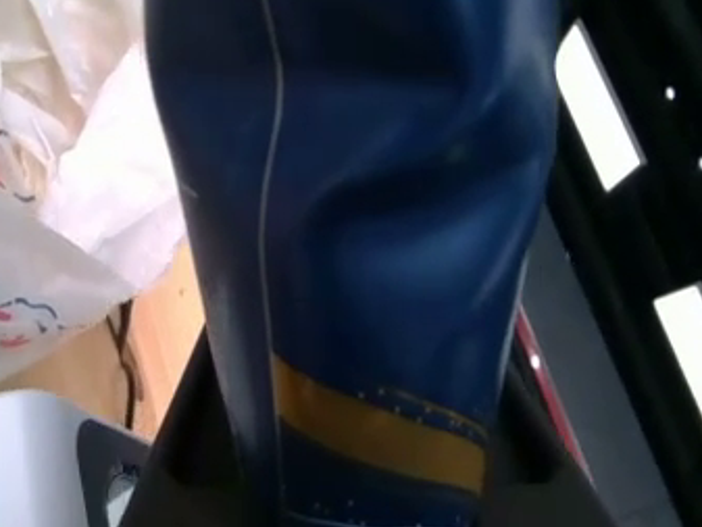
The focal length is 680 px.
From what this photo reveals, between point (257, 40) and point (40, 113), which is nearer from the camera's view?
point (257, 40)

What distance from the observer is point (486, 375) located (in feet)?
0.204

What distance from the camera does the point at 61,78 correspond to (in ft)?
1.193

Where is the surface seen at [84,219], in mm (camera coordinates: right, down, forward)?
(-122, -20, 304)

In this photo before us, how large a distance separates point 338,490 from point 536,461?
33 millimetres

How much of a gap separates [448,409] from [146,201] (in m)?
0.278

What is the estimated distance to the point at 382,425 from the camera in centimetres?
6.0

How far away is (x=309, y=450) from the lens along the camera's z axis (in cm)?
6.1

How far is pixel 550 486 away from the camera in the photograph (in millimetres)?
80

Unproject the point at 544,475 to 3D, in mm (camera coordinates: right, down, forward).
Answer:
(23, 26, 83)

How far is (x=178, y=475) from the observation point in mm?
77

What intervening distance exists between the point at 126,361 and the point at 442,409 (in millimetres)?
423

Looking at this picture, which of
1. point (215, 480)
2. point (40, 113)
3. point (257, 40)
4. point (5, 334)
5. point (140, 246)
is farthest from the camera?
point (40, 113)

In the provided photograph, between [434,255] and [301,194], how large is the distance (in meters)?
0.012

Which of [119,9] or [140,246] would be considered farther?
[119,9]

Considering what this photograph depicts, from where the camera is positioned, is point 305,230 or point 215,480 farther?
point 215,480

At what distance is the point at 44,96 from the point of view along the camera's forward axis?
357 mm

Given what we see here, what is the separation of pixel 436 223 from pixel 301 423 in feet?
0.069

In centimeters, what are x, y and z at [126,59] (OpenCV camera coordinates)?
(-11.6, -10.4, 34.7)

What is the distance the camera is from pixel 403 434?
0.199ft

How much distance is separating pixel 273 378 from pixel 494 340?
0.065ft

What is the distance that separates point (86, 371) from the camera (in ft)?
1.196

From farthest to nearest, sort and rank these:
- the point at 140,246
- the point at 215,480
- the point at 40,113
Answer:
the point at 40,113, the point at 140,246, the point at 215,480
